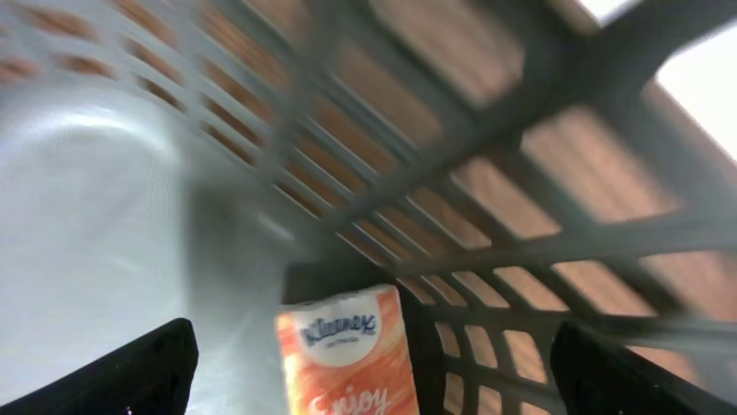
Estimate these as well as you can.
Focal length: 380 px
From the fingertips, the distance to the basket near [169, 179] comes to 123 millimetres.
